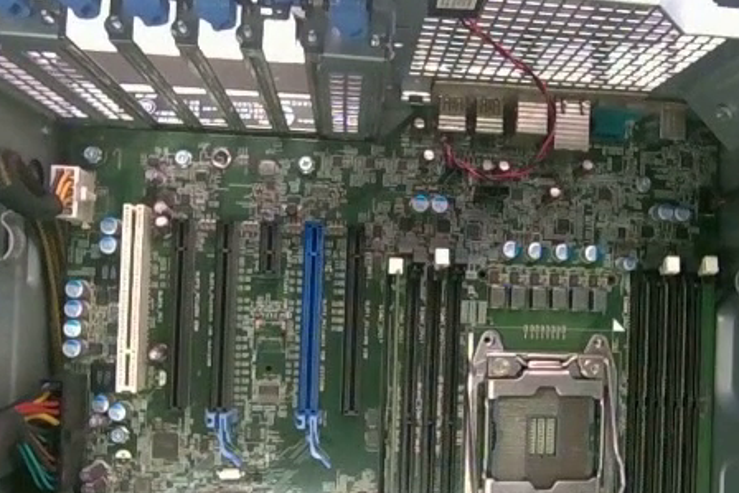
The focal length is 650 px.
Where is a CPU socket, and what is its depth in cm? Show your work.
Pixel: (545, 464)
Opposite edges: (464, 431), (617, 436)
Span in pixels = √((617 − 464)² + (436 − 431)²) = 153 px
True span ≈ 8.0 cm
Distance from the camera = focal length × true span / span in pixels = 650 × 8.0 / 153 = 34.0 cm
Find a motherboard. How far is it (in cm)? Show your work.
Pixel: (332, 340)
Opposite edges: (93, 397), (709, 370)
Span in pixels = √((709 − 93)² + (397 − 370)²) = 617 px
True span ≈ 30.7 cm
Distance from the camera = focal length × true span / span in pixels = 650 × 30.7 / 617 = 32.3 cm
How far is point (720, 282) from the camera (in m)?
0.340
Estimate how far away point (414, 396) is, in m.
0.323
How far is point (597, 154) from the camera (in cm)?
33.6
